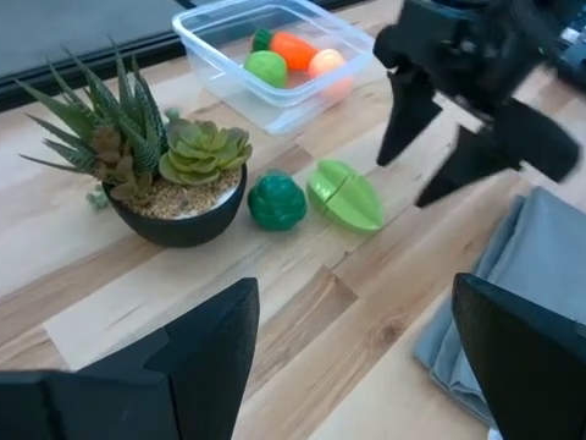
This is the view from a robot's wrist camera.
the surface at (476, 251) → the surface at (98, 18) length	242 cm.
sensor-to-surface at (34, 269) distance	30 cm.
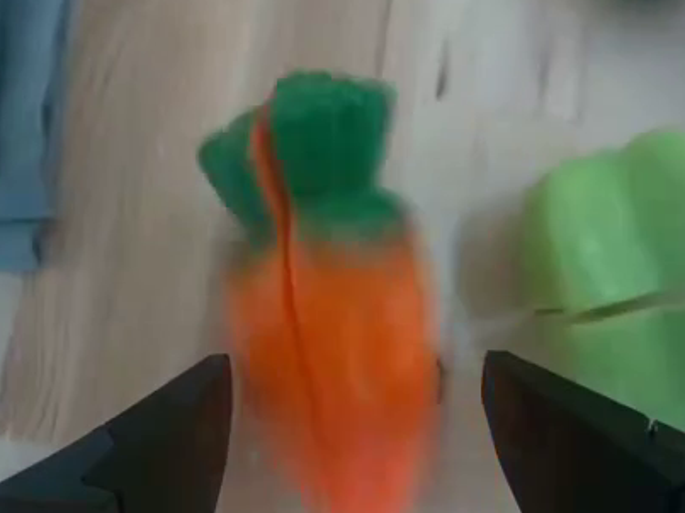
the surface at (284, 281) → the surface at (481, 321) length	6 cm.
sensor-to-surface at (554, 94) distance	15 cm.
